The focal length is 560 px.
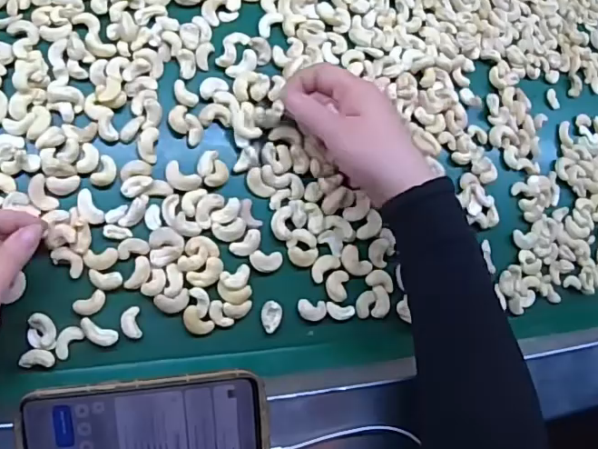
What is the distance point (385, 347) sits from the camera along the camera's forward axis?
0.442 meters

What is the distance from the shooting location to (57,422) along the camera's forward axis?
0.307 metres

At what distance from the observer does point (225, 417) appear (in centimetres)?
34.5

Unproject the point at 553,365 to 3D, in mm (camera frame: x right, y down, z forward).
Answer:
(233, 112, 454)

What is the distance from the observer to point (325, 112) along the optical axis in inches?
14.93

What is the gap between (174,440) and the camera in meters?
0.330

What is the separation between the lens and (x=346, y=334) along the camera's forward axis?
0.427m

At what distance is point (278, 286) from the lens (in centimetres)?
40.6

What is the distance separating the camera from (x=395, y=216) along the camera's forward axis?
387 mm

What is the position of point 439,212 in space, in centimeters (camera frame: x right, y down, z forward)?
(9.7, -1.0, 37.6)

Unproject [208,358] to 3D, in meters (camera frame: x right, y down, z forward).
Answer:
(-0.063, 0.095, 0.384)

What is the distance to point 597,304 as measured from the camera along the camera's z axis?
525 mm
